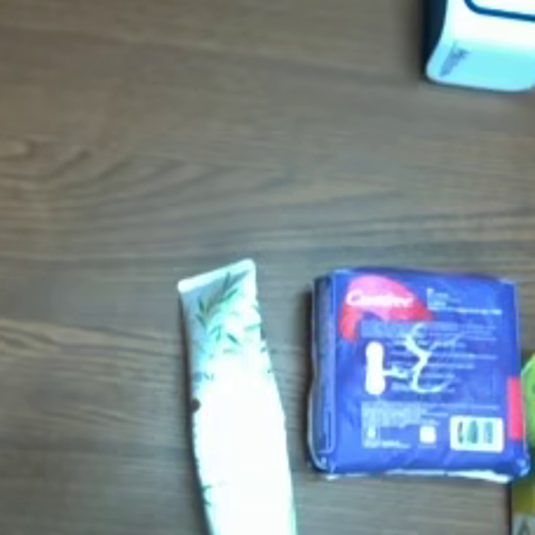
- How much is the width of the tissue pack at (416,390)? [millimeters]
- 124 millimetres
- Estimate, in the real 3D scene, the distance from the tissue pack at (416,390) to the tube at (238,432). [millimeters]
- 109 millimetres
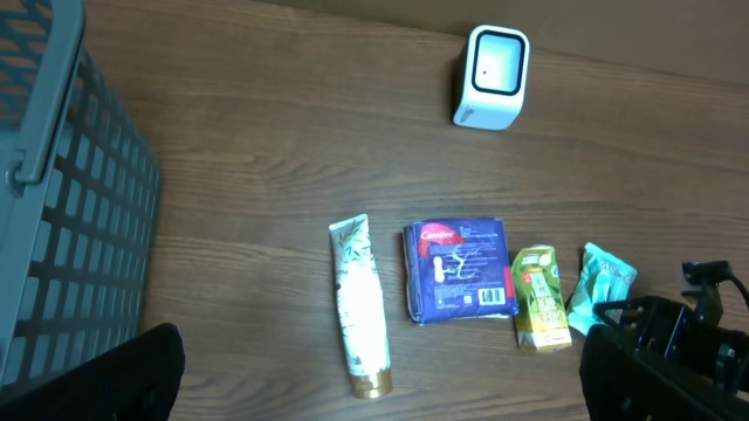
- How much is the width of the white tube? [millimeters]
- 53 millimetres
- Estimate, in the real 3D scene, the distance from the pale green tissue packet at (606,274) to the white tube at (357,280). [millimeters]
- 347 millimetres
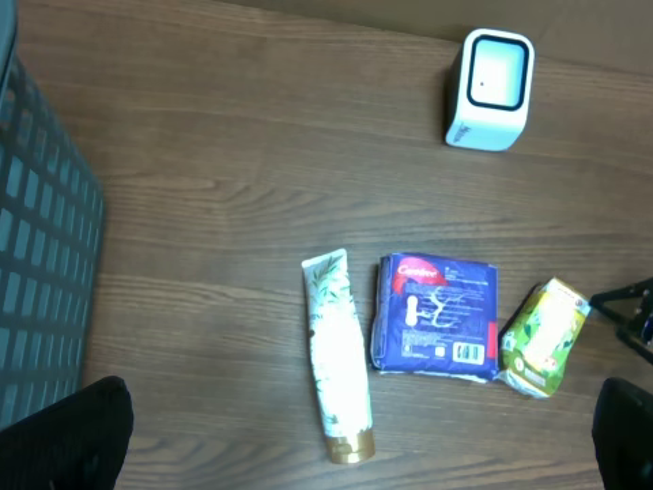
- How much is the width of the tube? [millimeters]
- 52 millimetres
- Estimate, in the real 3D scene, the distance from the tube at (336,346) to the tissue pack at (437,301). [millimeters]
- 114 millimetres
